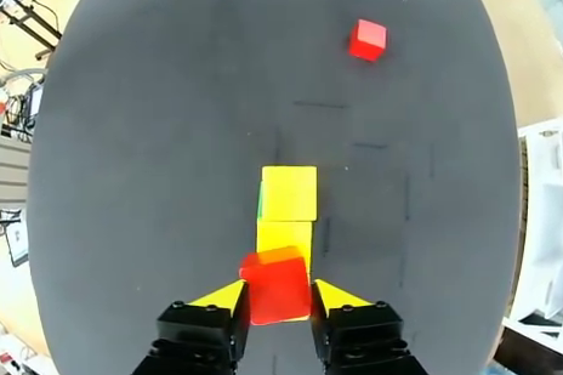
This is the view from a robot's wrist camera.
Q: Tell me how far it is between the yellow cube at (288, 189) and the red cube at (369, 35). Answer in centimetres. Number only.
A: 18
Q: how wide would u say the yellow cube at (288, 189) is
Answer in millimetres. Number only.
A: 30
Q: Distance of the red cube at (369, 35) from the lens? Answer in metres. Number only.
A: 0.21
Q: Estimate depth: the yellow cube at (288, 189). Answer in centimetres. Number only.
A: 14
